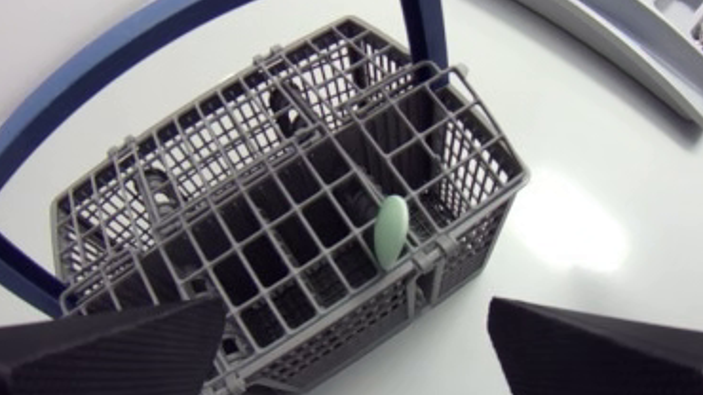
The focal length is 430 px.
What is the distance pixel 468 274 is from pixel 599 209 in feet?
0.404

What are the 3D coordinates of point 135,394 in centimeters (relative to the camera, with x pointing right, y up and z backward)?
(-3.9, -3.5, -6.4)

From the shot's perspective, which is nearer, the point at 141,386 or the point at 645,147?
the point at 141,386

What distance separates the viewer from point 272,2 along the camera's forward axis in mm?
461

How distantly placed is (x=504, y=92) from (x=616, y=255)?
0.169m

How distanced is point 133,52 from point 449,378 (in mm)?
244

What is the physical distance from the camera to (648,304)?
246mm

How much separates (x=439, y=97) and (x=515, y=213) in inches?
5.10

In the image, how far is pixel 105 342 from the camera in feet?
0.190

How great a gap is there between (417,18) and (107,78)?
0.406ft

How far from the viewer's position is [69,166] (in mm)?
386

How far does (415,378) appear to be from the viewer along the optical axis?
0.252 m

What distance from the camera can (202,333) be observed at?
0.093m

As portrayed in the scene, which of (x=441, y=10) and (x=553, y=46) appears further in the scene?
(x=553, y=46)

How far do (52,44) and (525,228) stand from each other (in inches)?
24.64

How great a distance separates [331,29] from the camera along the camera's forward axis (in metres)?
0.240

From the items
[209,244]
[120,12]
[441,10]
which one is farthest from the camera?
[120,12]

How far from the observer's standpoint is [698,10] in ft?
1.089

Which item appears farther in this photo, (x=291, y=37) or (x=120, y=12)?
(x=120, y=12)

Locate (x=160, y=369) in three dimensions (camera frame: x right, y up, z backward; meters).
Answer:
(-0.037, -0.034, -0.074)

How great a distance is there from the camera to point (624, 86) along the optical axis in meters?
0.340

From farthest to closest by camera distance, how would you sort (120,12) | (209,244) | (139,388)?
1. (120,12)
2. (209,244)
3. (139,388)

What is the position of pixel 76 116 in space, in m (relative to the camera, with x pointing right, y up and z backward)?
(-0.320, 0.094, -0.424)
